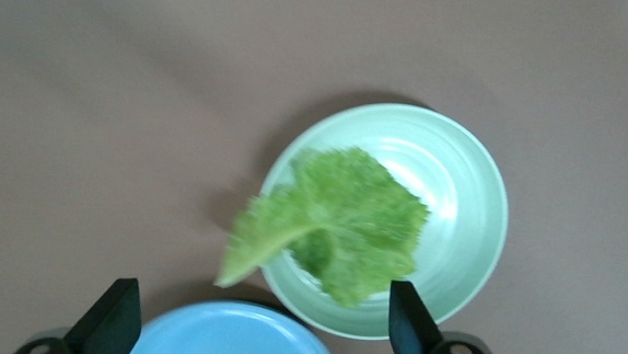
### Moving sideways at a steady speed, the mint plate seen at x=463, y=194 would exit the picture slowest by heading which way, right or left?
Left.

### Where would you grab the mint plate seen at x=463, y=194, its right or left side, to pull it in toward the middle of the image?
Left.

